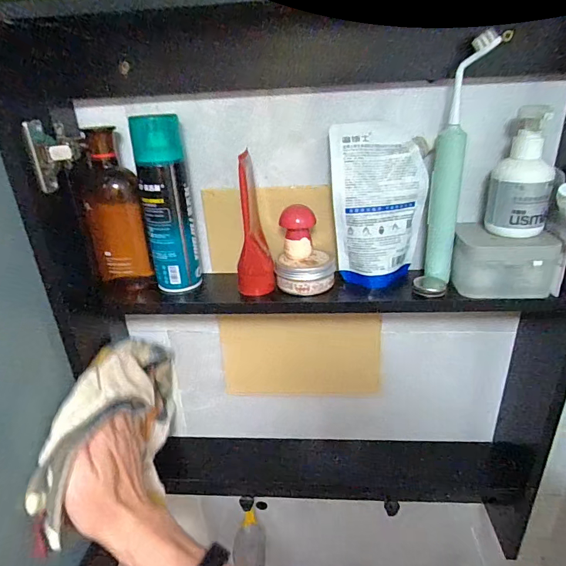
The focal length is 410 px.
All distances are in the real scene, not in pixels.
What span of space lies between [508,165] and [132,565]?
20.41 inches

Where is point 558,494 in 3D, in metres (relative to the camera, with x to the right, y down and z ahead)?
(0.414, 0.317, 0.618)

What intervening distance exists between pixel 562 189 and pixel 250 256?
0.993ft

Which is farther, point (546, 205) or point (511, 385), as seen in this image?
point (511, 385)

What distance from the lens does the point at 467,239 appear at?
1.418 ft

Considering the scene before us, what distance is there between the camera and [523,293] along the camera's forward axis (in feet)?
1.389

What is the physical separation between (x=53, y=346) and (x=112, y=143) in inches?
8.64

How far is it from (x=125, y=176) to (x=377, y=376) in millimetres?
404

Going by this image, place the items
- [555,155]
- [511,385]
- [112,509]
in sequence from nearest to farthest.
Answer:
[112,509]
[555,155]
[511,385]

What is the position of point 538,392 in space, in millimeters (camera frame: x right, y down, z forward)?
(299, 128, 482)

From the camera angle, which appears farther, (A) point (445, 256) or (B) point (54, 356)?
(A) point (445, 256)

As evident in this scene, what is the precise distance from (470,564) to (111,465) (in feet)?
2.402

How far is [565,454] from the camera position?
1.950 feet

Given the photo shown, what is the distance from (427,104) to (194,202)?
0.897ft

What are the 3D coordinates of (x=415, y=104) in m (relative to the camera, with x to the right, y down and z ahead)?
(0.137, -0.184, 0.425)

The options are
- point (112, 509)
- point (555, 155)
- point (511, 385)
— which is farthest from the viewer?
point (511, 385)

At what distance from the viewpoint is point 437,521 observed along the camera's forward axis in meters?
0.827

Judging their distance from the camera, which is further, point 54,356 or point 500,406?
point 500,406

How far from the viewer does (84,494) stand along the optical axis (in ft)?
1.229

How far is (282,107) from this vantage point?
435 millimetres

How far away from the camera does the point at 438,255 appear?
1.474 ft

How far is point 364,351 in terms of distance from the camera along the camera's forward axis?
56.1 centimetres

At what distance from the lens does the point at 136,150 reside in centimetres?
42.3
